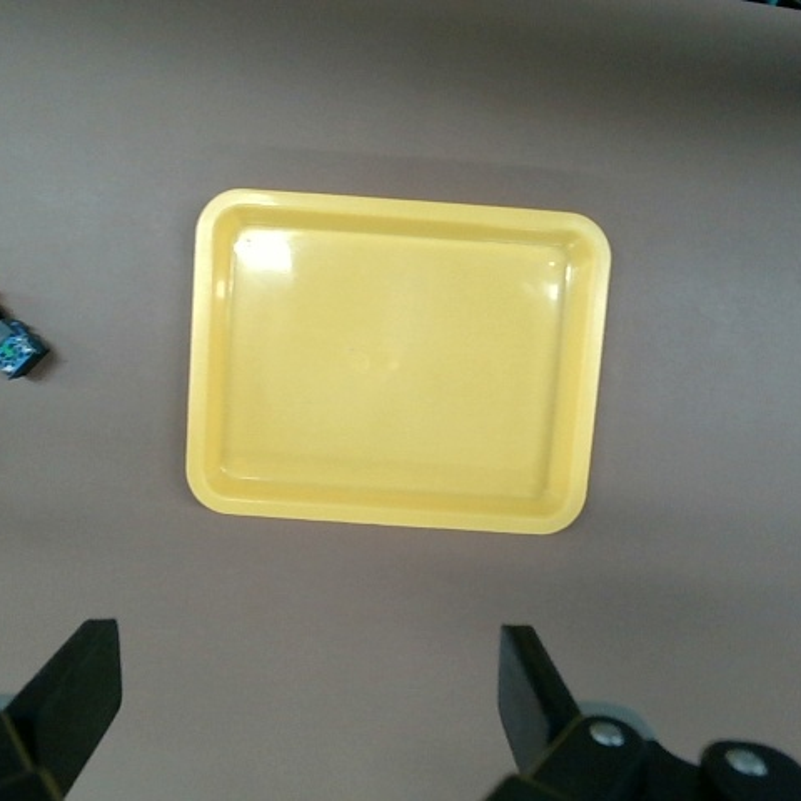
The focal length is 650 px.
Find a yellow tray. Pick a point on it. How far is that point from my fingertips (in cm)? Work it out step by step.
Where the fingertips would meet: pixel (315, 638), depth ≈ 16.4 cm
Yellow tray: pixel (399, 359), depth ≈ 55.4 cm
Forward = object depth - fingertip depth = 55.4 - 16.4 = 39.0 cm
Right of the fingertips ≈ 4.6 cm
Down from the fingertips ≈ -9.7 cm
Straight-line distance = √(forward² + right² + down²) = √(39.0² + 4.6² + (-9.7)²) = 40.5 cm
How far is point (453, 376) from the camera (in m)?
0.56
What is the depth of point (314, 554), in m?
0.57
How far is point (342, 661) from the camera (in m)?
0.58
